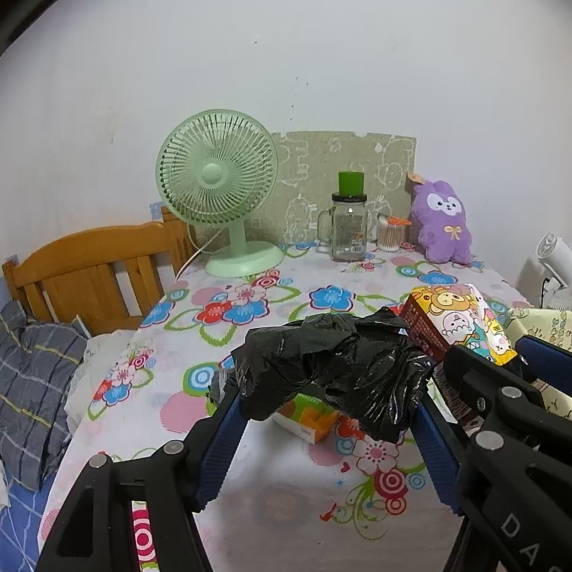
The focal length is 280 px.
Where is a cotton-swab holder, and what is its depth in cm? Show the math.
Location: (390, 233)
Edges: (377, 231), (407, 236)
Size in pixels = sqrt((407 - 377)^2 + (236 - 231)^2) = 30 px
Real size ≈ 7.1 cm
Depth = focal length * real size / size in pixels = 280 * 7.1 / 30 = 66.3 cm
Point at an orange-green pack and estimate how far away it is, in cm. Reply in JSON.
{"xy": [308, 416], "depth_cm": 23.3}
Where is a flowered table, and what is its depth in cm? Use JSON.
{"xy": [279, 502], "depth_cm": 18.7}
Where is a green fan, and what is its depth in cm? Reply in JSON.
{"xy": [217, 183], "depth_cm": 39.1}
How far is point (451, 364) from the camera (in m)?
0.11
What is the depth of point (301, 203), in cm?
64.3
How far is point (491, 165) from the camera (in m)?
0.59
